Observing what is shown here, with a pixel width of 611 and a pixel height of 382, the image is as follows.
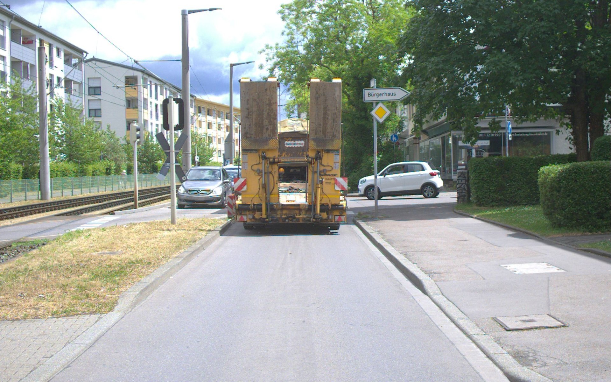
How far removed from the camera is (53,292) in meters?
12.3

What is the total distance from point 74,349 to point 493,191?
23673 mm

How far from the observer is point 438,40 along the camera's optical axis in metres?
35.5

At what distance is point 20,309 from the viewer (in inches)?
437

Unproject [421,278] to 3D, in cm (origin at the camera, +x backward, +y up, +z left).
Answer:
(-1446, -120, -156)

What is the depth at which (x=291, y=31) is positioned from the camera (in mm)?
62432

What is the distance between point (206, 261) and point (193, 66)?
39.9 meters

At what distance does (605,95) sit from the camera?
33178 mm

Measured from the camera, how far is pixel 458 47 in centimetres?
3555

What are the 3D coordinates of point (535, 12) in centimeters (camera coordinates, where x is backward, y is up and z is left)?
(-2996, 476, -638)

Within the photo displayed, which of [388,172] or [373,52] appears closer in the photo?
[388,172]

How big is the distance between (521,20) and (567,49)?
5.59m

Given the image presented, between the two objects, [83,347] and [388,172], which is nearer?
[83,347]

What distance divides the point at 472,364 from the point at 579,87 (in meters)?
23.9

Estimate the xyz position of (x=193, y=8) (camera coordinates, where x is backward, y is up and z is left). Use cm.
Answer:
(-5651, 918, 571)

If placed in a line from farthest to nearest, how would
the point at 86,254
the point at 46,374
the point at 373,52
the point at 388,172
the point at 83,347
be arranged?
the point at 373,52 → the point at 388,172 → the point at 86,254 → the point at 83,347 → the point at 46,374

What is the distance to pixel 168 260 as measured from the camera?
53.8ft

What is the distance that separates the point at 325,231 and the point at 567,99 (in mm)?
9691

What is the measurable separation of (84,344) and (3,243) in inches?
522

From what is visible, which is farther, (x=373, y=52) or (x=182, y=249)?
(x=373, y=52)

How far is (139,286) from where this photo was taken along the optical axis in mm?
12995

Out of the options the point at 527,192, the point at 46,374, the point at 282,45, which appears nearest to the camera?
the point at 46,374

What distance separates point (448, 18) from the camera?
31493 mm
